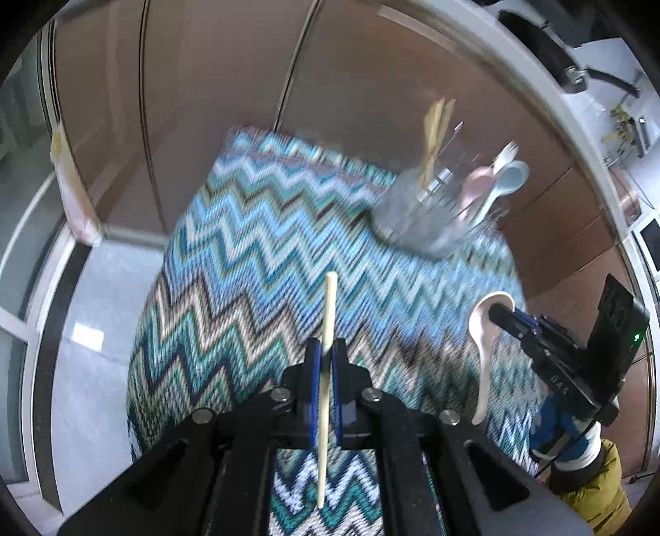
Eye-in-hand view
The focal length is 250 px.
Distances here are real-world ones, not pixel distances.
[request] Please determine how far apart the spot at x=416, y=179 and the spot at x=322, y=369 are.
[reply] 9.6 inches
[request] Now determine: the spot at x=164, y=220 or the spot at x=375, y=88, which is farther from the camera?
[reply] the spot at x=164, y=220
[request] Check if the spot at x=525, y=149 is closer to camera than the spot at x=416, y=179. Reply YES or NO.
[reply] NO
